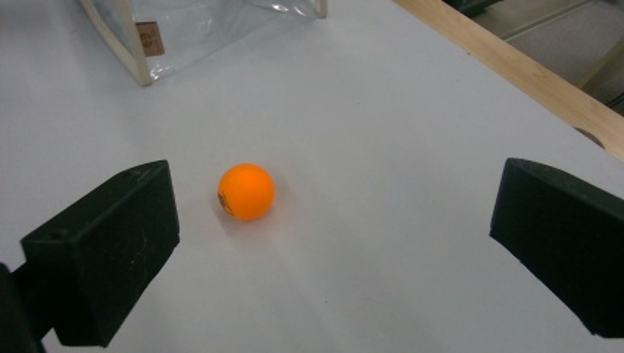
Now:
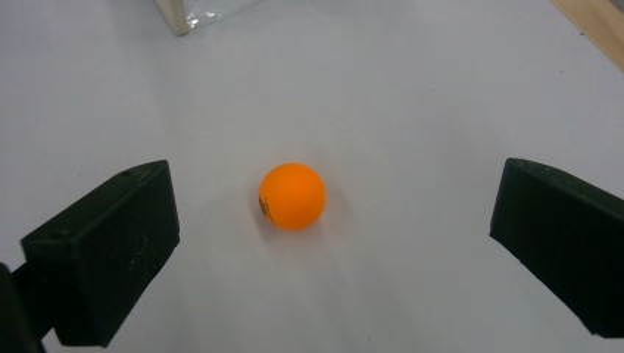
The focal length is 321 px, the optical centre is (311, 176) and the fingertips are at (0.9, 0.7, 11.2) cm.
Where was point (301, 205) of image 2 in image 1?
[253, 193]
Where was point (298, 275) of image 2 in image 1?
[259, 259]
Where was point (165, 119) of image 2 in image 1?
[135, 150]
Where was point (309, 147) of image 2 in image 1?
[261, 158]
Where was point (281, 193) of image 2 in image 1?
[235, 184]
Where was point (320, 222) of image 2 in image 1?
[274, 212]
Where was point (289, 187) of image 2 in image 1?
[241, 179]
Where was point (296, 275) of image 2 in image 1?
[258, 259]
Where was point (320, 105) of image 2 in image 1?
[266, 125]
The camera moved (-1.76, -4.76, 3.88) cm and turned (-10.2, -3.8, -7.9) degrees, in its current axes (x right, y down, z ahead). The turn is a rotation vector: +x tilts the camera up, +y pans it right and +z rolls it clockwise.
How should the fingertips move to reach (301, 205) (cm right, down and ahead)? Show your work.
Same point in image 1: (253, 193)
Lens distortion: small
Corrected for the turn = (253, 193) rotated by (10.2, 3.8, 7.9) degrees = (277, 129)
Parallax in y = 129 - 205 = -76 px
Pixels from centre = 129 - 176 = -47 px
Depth = (focal length * move down - pixels from centre * move ahead) / parallax = (321 * (-4.76) - (-47) * 3.88) / (-76) = (-1527.96 - (-182.36)) / (-76) = -1345.6 / (-76) = 17.7 cm
Right of the camera = (x - centre x) * depth / focal length = (301 - 311) * 17.7 / 321 = -0.6 cm
Down from the camera = (y - centre y) * depth / focal length = (205 - 176) * 17.7 / 321 = 1.6 cm
Offset = (right, down, depth) - fingertips = (-0.6, 1.6, 17.7) - (0.9, 0.7, 11.2) = (-1.5, 0.9, 6.5) cm
Between the fingers? no
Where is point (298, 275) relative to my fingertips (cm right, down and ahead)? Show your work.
Same point in image 1: (259, 259)
Lens distortion: small
Corrected for the turn = (259, 259) rotated by (10.2, 3.8, 7.9) degrees = (275, 194)
Parallax in y = 194 - 275 = -81 px
Pixels from centre = 194 - 176 = 18 px
Depth = (focal length * move down - pixels from centre * move ahead) / parallax = (321 * (-4.76) - 18 * 3.88) / (-81) = (-1527.96 - 69.84) / (-81) = -1597.8 / (-81) = 19.7 cm
Right of the camera = (x - centre x) * depth / focal length = (298 - 311) * 19.7 / 321 = -0.8 cm
Down from the camera = (y - centre y) * depth / focal length = (275 - 176) * 19.7 / 321 = 6.1 cm
Offset = (right, down, depth) - fingertips = (-0.8, 6.1, 19.7) - (0.9, 0.7, 11.2) = (-1.7, 5.4, 8.5) cm
Between the fingers? no
